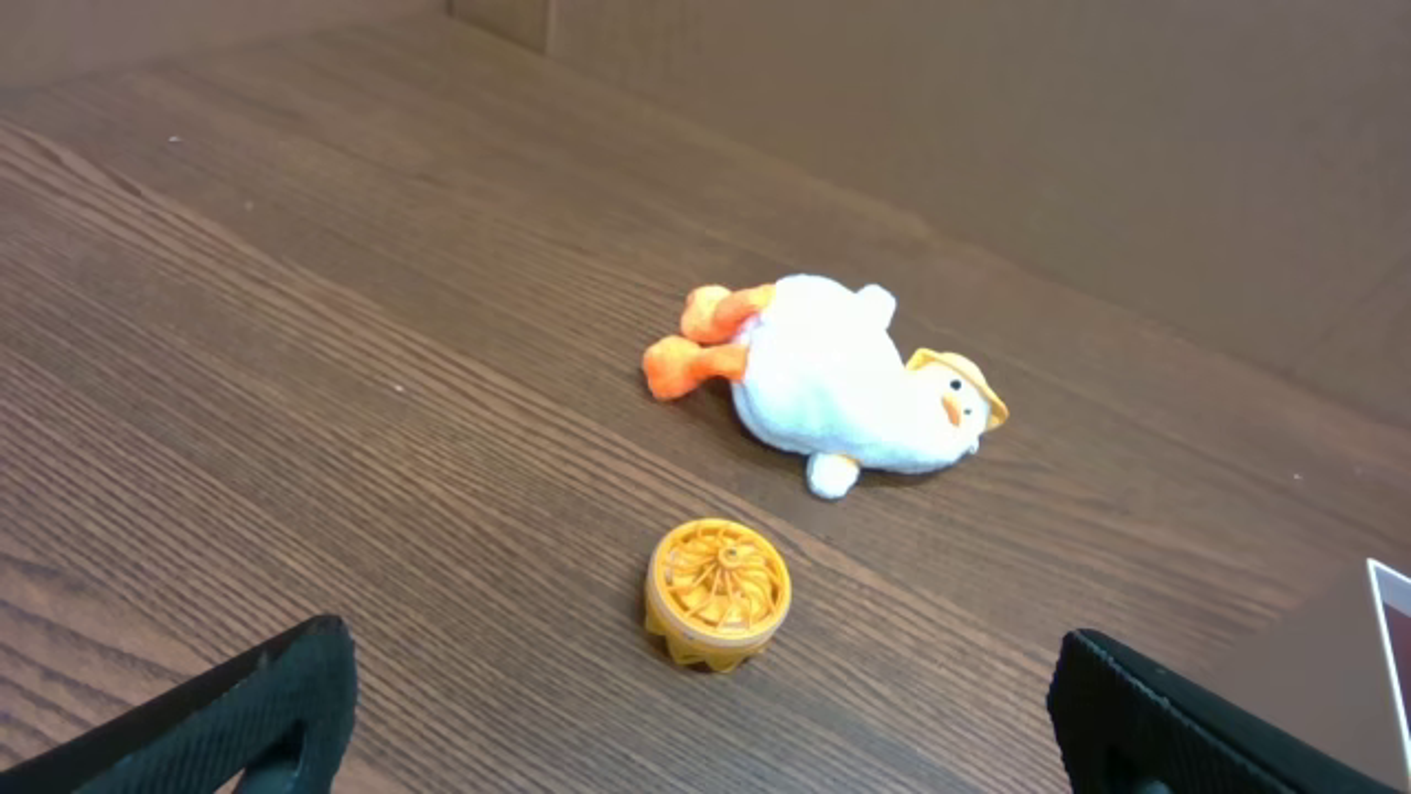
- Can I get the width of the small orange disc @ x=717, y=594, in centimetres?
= 5.1
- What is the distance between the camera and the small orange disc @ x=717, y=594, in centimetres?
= 24.7
